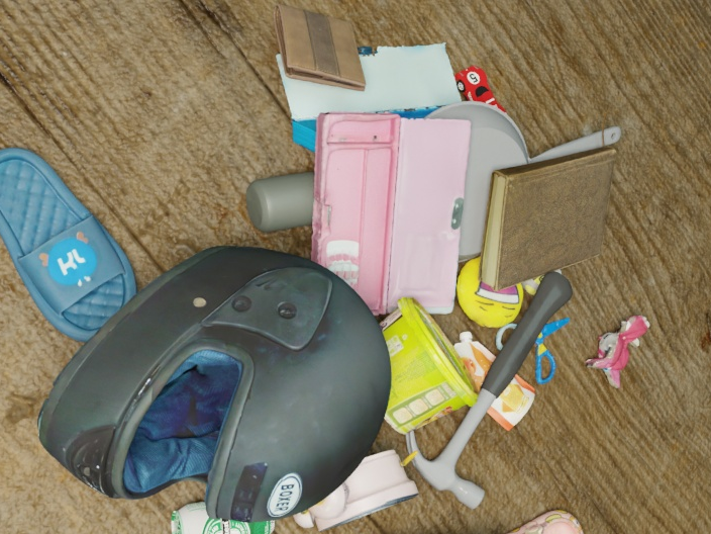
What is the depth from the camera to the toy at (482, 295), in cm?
117.1
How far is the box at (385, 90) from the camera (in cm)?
112.9
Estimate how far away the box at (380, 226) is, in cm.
105.5
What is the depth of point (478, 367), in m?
1.14
